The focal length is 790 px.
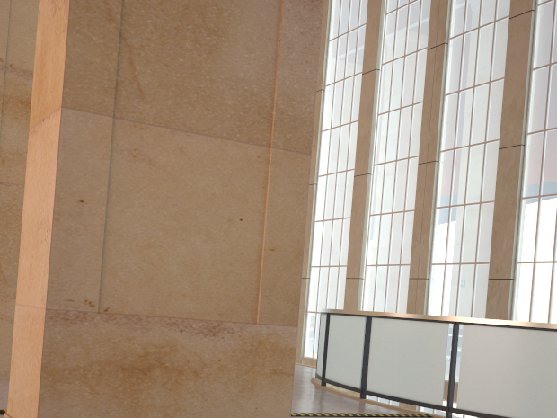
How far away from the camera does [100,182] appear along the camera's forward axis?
839cm

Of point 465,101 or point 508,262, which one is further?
point 465,101

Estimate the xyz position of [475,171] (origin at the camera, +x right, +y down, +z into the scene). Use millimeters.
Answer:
(5522, -1025, 22771)

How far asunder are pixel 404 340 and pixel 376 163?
13.0m

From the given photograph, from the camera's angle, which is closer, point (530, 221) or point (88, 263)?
point (88, 263)

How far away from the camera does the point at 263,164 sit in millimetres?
9422

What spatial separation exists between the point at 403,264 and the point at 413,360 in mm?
10703

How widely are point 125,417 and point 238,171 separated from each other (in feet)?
10.0

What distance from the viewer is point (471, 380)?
13.2m

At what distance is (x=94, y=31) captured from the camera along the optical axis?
8.50 meters

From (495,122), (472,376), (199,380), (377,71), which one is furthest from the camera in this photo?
(377,71)

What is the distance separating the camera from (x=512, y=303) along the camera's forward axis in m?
20.7

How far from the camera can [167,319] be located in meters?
8.64

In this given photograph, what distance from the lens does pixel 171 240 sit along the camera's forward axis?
877 cm

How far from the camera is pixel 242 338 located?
29.8 feet

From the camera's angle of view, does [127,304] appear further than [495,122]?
No

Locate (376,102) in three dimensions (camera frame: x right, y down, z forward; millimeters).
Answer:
(3279, -3523, 27377)

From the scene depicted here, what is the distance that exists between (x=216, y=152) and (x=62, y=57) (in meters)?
1.91

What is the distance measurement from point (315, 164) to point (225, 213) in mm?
21004

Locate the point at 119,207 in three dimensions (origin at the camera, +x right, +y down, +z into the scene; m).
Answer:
(-1.69, -0.02, 8.51)

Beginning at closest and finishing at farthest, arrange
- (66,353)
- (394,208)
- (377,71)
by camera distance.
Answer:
(66,353) → (394,208) → (377,71)

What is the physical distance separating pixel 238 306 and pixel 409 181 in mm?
16892

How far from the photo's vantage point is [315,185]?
29895 millimetres
